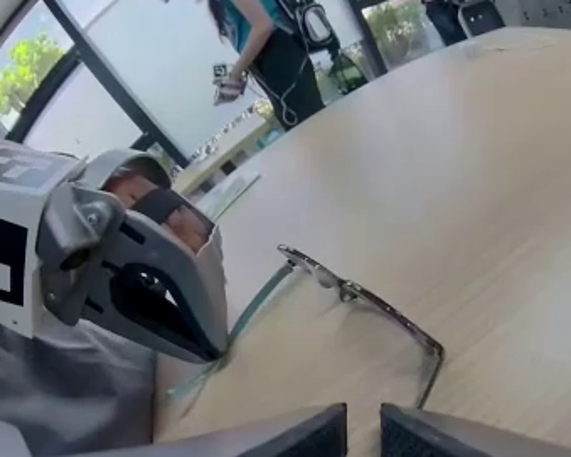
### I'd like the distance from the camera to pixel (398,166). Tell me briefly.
23.9cm, roughly.

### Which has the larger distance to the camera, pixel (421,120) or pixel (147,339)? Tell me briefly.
It would be pixel (421,120).

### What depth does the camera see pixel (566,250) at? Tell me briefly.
Depth: 8.8cm.

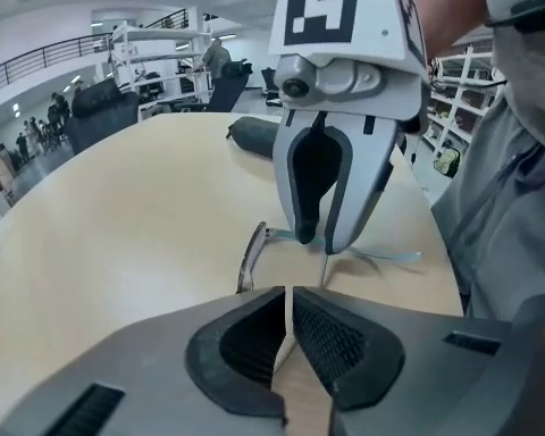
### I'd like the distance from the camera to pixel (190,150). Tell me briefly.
30.4cm, roughly.

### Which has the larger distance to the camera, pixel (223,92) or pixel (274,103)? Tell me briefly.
It would be pixel (274,103).

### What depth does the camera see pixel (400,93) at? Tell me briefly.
Depth: 9.8cm.

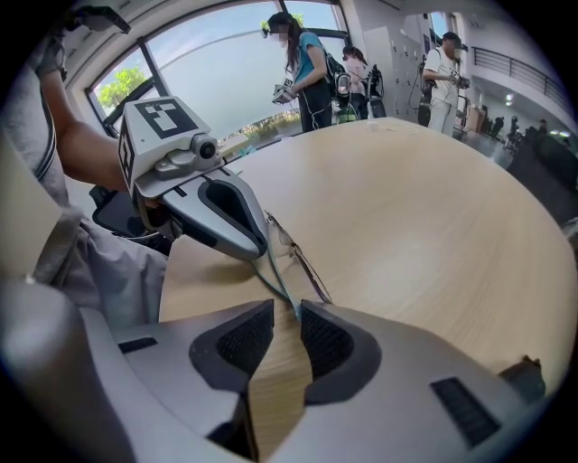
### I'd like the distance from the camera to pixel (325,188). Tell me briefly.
23.2cm, roughly.

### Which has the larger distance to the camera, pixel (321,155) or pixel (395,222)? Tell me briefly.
It would be pixel (321,155).

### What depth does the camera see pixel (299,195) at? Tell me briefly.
Depth: 23.8cm.

